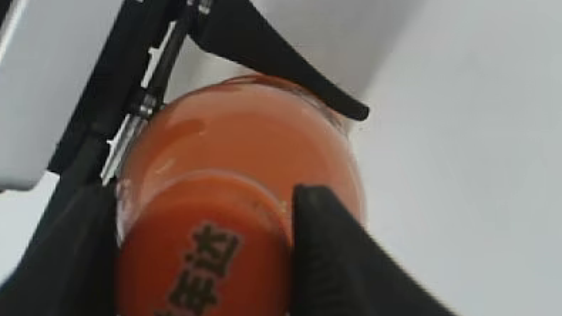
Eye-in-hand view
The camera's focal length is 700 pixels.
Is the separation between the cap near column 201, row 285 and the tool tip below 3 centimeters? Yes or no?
Yes

